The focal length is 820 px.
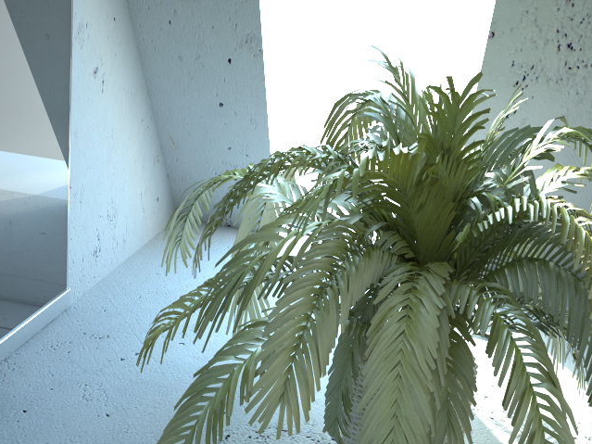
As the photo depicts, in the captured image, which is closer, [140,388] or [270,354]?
[270,354]

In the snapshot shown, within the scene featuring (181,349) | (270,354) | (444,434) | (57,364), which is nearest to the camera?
(270,354)

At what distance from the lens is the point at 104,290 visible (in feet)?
8.49

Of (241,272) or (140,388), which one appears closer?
(241,272)

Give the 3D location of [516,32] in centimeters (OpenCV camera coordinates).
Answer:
(61, -53, 231)

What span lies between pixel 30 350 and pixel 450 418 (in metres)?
1.20

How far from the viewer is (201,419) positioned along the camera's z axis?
1.30 meters

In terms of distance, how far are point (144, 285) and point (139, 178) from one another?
0.43 m

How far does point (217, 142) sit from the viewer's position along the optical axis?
9.71 ft

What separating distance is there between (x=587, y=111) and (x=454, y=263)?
1.09m

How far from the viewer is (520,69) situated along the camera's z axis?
2.41 meters

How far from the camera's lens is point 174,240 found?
2.01 m

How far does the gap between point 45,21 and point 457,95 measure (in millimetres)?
1145

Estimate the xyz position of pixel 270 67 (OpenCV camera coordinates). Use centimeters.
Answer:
(-8, -51, 272)

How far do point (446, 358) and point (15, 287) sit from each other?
3.82 ft

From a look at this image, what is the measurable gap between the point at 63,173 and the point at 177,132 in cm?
75

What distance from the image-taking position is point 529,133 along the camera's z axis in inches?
65.2

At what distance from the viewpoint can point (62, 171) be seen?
2.27 meters

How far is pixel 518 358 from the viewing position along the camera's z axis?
1.33m

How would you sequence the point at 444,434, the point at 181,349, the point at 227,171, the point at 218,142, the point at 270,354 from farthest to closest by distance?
the point at 218,142 → the point at 181,349 → the point at 227,171 → the point at 444,434 → the point at 270,354

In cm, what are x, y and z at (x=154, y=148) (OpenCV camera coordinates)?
(-51, -26, 299)

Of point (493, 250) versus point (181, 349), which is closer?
point (493, 250)

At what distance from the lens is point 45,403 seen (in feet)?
6.26
